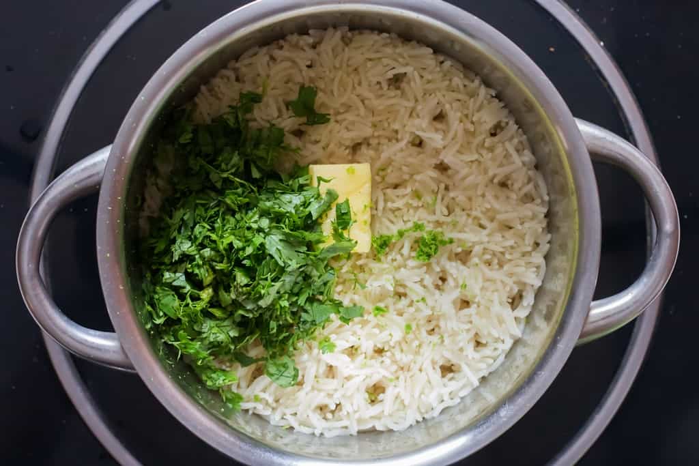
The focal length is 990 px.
- What's the real length of the pat of butter, longest dimension?
- 34 millimeters
- Along whichever side is longest, how long is the green herb pile @ 240,249?
- 112 millimeters
- Find the true width of the cooked white rice.
- 142 millimeters
- I'd like to know the width of the green herb pile @ 240,249.
- 77 millimeters
- How far off is the green herb pile @ 240,249 from whoever took this picture?
- 352 millimeters
- Tell me if the pat of butter would slide into a 9.1 millimeters opening without touching the sides.
- No
